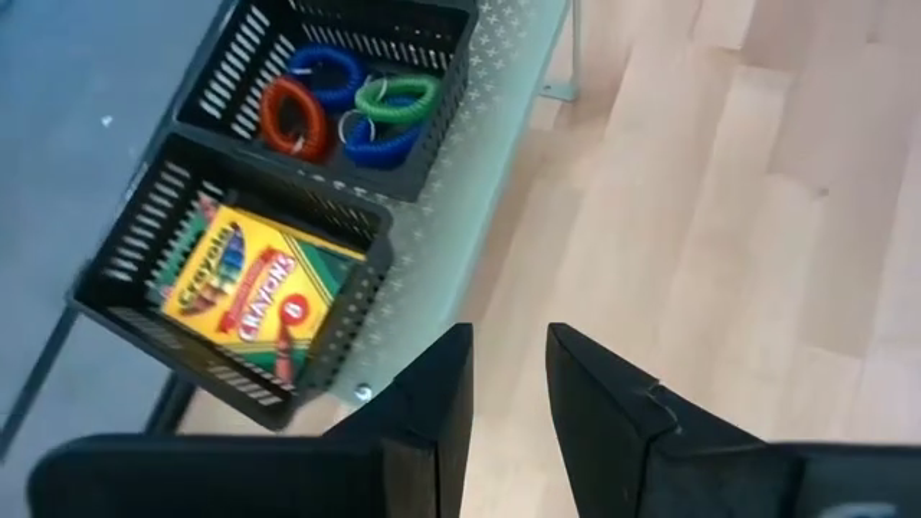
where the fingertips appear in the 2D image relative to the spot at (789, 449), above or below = above
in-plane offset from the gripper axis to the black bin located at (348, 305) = 2.7 in to the left, 1.7 in down
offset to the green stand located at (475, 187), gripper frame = 0.2 in to the left, 0.1 in up, 6.9 in forward
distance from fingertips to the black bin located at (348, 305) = 5.4 in
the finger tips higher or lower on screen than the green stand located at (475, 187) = lower
